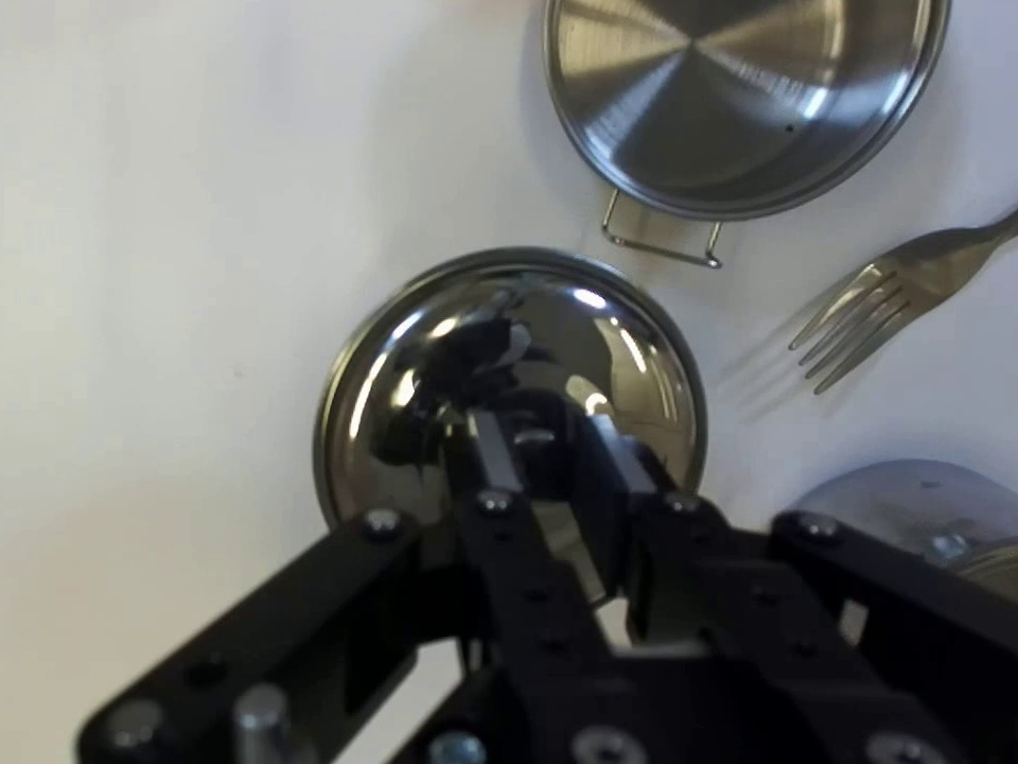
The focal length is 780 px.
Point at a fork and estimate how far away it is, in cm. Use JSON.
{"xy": [926, 271], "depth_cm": 24.3}
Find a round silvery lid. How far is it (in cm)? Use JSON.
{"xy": [543, 301], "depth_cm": 18.6}
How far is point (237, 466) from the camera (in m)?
0.277
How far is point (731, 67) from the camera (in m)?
0.225
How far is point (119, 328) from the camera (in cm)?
26.7
